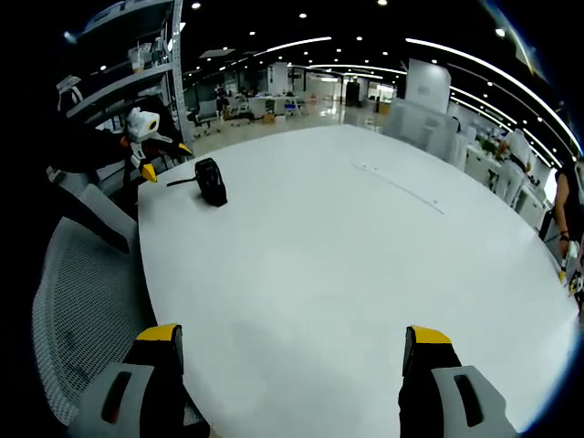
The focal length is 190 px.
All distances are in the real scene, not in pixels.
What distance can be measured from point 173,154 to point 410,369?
0.546 m

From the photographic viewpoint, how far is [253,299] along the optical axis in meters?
0.230

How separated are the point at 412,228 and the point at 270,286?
0.937 ft

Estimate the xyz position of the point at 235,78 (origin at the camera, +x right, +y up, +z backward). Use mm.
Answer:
(-1706, 4479, -4033)

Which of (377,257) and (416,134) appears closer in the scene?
(377,257)

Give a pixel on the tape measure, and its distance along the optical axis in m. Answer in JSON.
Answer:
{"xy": [210, 180], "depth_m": 0.361}

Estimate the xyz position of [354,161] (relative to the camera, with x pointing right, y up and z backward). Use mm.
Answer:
(179, 216, -536)

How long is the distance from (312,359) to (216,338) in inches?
4.40

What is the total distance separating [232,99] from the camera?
3830 mm

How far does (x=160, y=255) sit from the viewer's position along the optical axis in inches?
10.86

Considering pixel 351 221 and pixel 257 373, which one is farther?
pixel 351 221

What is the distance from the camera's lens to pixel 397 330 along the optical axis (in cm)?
19.4

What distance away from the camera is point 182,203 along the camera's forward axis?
0.388 meters

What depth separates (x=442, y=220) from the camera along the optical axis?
0.350 metres

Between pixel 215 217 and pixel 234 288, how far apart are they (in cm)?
16.4

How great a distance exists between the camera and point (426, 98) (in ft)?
9.021

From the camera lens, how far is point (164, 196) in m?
0.418

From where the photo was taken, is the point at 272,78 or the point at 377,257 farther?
the point at 272,78
